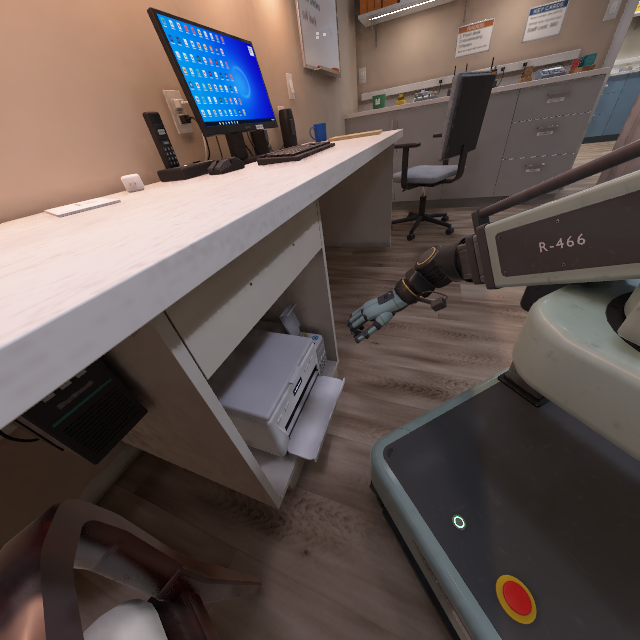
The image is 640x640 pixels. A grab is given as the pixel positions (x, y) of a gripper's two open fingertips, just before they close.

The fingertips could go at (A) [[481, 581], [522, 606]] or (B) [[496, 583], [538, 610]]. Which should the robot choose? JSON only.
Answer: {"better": "B", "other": "finger_hits_object"}

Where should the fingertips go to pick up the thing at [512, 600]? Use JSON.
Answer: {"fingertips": [[500, 570], [535, 629]]}

